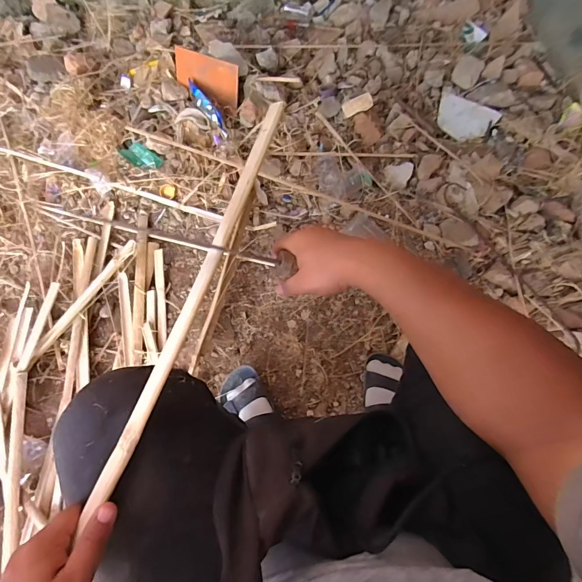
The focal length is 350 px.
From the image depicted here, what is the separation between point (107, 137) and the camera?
0.939 m

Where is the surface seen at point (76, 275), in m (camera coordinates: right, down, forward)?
(-0.541, -0.039, 0.881)

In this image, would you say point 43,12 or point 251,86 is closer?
point 251,86

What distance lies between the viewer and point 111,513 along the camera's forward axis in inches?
12.74

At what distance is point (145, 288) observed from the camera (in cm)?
85.4

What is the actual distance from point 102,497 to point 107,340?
587 millimetres

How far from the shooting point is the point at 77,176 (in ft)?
3.089

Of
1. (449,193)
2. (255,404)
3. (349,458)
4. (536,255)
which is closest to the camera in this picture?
(349,458)

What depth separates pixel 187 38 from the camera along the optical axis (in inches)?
42.94

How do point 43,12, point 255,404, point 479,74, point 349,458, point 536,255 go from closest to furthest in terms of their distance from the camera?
1. point 349,458
2. point 255,404
3. point 536,255
4. point 479,74
5. point 43,12

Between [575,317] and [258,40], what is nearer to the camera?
[575,317]

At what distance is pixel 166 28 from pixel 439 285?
1248 mm

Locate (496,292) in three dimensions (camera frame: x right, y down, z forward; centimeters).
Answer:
(47.0, 0.4, 79.7)

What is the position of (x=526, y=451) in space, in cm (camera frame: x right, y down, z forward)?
(18.5, 12.6, 27.3)

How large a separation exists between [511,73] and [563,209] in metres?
0.454

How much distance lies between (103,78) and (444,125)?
1.012m

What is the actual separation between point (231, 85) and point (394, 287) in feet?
2.737

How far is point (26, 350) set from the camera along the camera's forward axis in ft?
2.613

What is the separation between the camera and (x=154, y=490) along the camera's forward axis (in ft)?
1.164

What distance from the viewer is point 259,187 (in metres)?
0.914

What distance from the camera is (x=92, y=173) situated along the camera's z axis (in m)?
0.911

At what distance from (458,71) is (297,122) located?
1.670 ft

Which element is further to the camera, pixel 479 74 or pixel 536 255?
pixel 479 74
